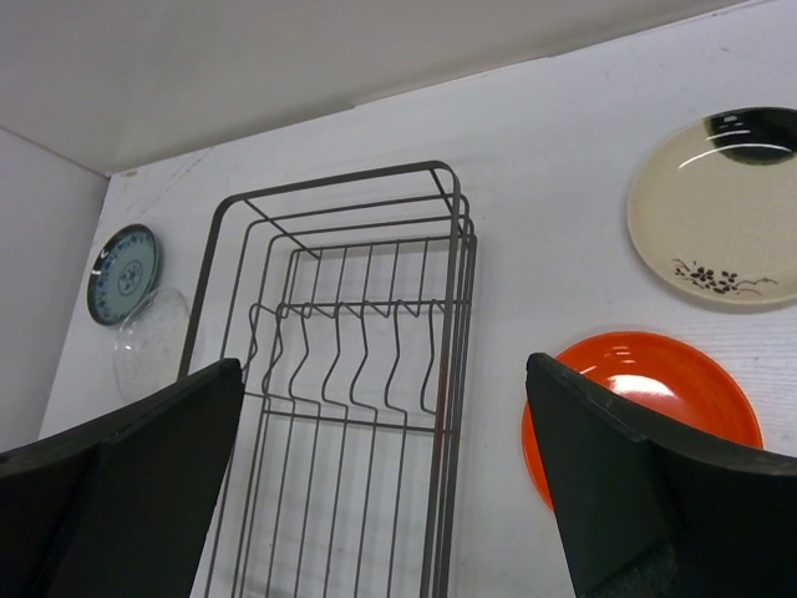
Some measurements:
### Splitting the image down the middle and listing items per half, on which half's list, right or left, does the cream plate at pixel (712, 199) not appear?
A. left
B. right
A.

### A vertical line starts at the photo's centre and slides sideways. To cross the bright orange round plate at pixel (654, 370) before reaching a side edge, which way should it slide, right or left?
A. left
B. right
B.

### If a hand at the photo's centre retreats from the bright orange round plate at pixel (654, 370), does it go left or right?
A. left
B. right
A.

